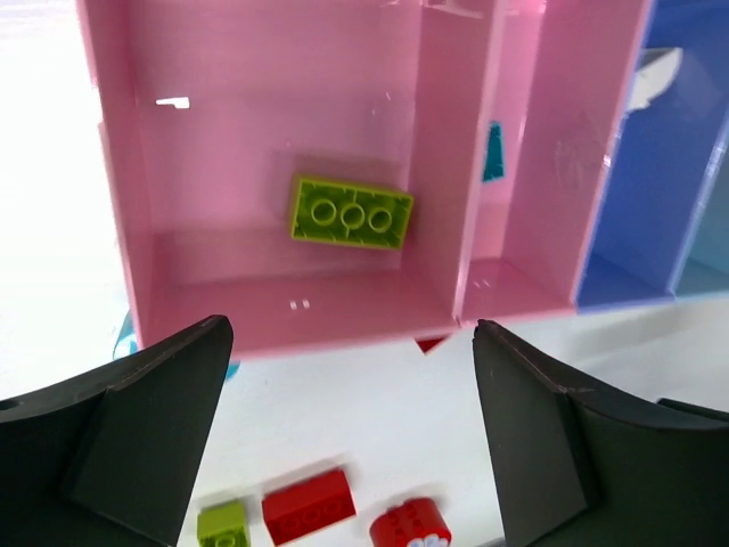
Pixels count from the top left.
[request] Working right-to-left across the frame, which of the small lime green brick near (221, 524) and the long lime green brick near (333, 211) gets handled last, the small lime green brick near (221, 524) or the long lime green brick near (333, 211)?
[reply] The small lime green brick
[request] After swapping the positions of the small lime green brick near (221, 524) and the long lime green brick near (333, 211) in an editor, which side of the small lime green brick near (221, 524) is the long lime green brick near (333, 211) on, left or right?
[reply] Left
